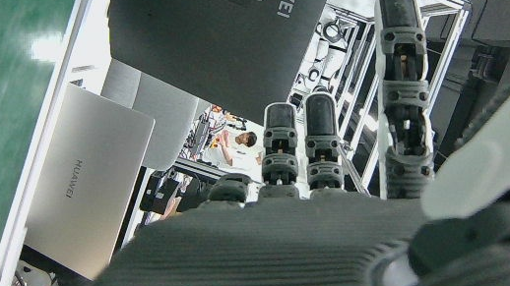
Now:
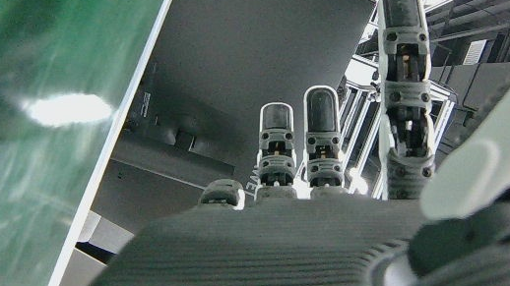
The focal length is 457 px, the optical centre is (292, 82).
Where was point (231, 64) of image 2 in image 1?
out of view
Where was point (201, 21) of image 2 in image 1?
out of view
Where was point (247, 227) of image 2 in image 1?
on the gripper
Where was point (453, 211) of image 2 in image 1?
on the gripper
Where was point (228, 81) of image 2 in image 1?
out of view
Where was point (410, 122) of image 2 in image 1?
moved
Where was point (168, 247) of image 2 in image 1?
on the gripper
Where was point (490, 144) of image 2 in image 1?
on the gripper
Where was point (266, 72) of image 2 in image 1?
out of view
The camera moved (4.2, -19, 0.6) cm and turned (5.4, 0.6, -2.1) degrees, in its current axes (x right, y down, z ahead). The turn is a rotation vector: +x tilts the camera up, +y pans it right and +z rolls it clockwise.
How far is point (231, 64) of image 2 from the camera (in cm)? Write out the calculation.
Same point in image 1: out of view, so can't triangulate
Estimated depth ~ 55.8 cm
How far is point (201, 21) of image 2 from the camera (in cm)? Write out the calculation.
Same point in image 1: out of view, so can't triangulate
Estimated depth ~ 54.8 cm
